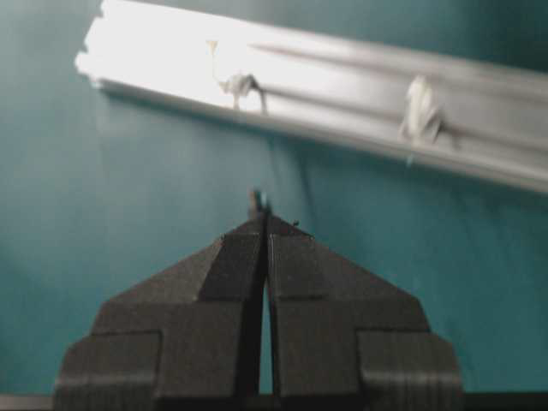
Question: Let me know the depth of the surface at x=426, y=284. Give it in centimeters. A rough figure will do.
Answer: 32 cm.

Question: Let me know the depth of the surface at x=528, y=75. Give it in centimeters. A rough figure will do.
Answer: 33 cm.

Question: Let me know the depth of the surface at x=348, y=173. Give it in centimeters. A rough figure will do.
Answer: 35 cm.

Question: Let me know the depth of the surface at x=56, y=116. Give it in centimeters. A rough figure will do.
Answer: 44 cm.

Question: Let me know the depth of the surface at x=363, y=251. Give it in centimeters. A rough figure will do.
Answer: 34 cm.

